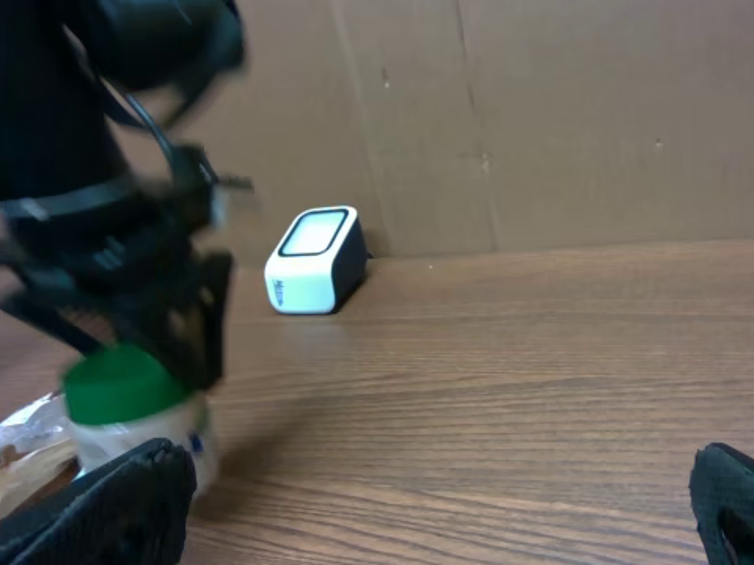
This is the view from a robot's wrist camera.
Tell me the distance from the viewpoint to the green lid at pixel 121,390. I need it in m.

0.26 m from the camera.

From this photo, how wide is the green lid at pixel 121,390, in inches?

It's about 2 in across.

